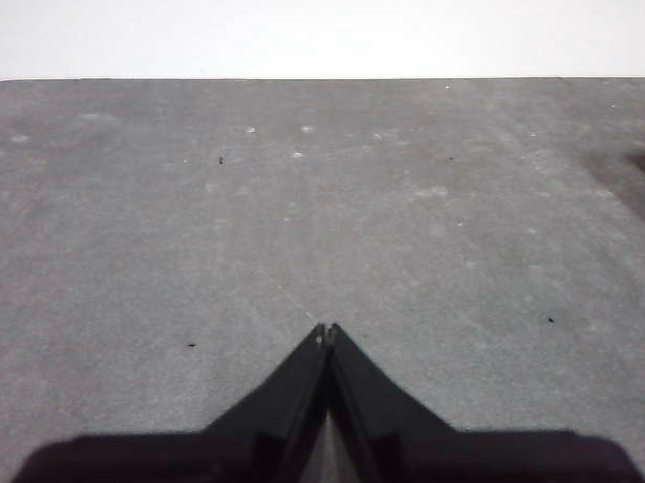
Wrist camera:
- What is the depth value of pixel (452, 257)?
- 34.9cm
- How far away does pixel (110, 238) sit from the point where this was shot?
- 35.5cm
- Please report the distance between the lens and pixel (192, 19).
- 64.1cm
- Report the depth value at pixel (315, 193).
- 42.1cm
